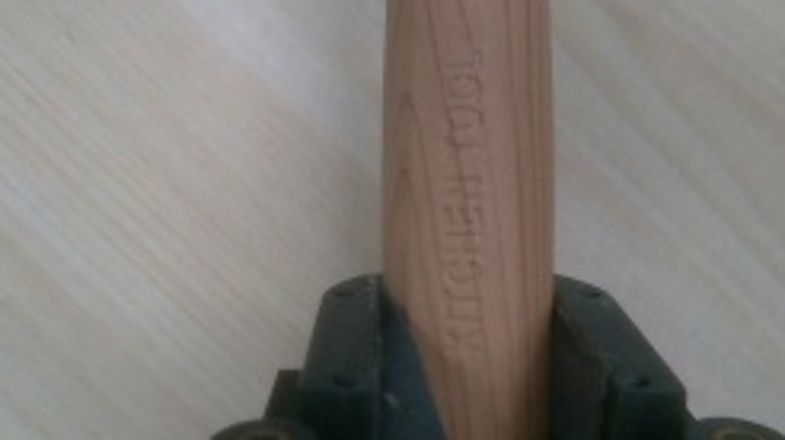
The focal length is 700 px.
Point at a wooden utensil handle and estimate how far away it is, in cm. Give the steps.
Pixel: (464, 141)
Opposite edges: (384, 261), (553, 261)
Apparent span = 553 - 384 = 169 px
Real span: about 2.2 cm
Distance = focal length * real span / apparent span = 700 * 2.2 / 169 = 9.1 cm
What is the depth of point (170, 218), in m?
0.14
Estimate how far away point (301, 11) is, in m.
0.14
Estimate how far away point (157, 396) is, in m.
0.14
